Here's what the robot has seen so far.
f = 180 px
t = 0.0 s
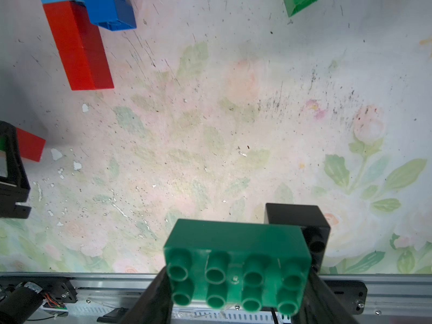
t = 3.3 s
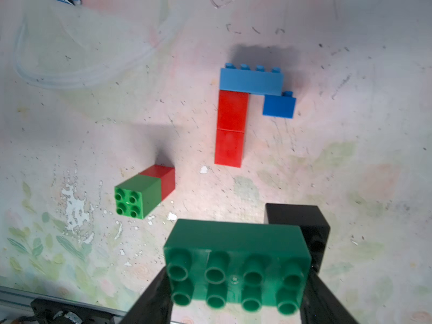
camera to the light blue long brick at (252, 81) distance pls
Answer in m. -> 0.186 metres
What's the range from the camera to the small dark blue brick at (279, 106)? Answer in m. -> 0.185 metres
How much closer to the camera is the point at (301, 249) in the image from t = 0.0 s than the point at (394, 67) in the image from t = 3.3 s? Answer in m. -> 0.103 metres
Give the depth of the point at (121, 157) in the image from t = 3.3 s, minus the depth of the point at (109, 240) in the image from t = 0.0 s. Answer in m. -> -0.074 metres
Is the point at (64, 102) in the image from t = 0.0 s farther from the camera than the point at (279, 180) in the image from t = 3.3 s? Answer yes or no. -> Yes
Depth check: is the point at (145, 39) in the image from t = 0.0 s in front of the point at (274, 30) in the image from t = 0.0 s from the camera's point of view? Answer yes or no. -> No
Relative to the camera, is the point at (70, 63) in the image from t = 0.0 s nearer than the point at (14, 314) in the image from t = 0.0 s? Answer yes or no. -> Yes
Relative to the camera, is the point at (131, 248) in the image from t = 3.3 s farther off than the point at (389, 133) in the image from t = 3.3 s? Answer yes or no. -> Yes
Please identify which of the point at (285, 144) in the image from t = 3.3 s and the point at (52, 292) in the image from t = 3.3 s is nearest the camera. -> The point at (285, 144) in the image from t = 3.3 s
